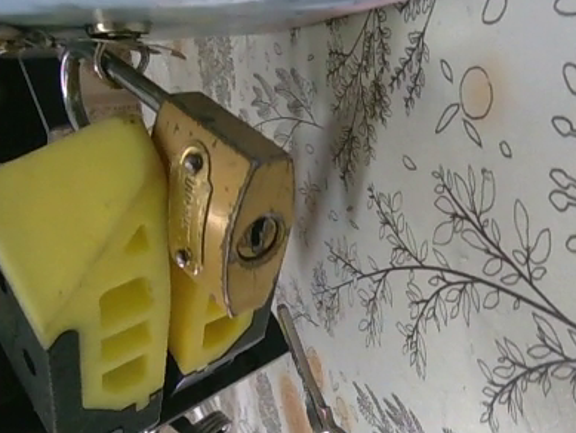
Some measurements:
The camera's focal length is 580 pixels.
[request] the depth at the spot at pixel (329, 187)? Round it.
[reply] 17cm
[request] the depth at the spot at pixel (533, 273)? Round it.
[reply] 9cm
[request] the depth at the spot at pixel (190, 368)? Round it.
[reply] 14cm
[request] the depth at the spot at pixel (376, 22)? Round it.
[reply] 13cm
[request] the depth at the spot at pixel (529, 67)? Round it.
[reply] 8cm
